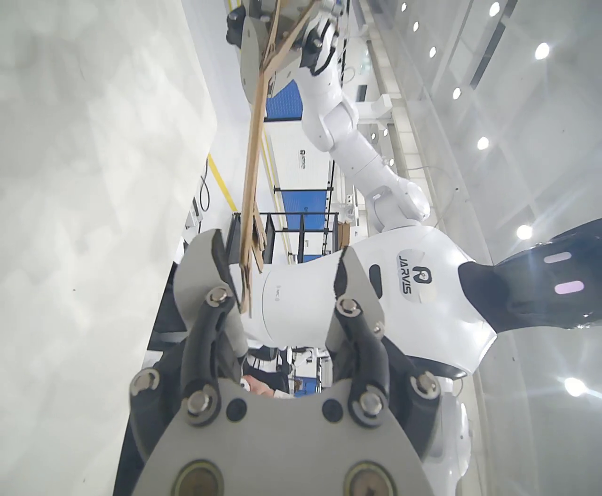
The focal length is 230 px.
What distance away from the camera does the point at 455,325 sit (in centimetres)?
36.2

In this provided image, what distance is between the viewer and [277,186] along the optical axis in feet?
13.169

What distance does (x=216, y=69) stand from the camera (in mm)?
1864

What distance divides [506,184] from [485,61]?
216.7 cm

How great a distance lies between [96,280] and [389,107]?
6286mm

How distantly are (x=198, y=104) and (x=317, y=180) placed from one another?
3.506 m

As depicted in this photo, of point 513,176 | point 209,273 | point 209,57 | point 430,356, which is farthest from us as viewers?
point 513,176

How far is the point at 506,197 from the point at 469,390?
11.259 ft

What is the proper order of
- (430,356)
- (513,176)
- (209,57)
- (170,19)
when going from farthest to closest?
1. (513,176)
2. (209,57)
3. (170,19)
4. (430,356)

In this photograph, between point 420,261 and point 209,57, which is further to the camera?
point 209,57

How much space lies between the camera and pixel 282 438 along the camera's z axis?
5.2 centimetres

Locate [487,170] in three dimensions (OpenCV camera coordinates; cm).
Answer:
(340.2, -139.0, 362.9)

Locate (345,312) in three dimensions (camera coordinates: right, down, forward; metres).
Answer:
(0.022, 0.024, 0.088)

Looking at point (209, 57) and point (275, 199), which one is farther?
point (275, 199)

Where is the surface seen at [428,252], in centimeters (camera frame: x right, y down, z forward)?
(25.7, 0.2, 40.6)

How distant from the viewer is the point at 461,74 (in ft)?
12.551

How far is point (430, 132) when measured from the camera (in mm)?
4610

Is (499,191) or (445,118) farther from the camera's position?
(445,118)

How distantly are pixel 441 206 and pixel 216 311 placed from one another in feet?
18.553

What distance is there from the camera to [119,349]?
317 mm

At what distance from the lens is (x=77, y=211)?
0.253 m

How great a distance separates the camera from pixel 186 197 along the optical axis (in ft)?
1.650

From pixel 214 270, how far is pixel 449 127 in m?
5.860
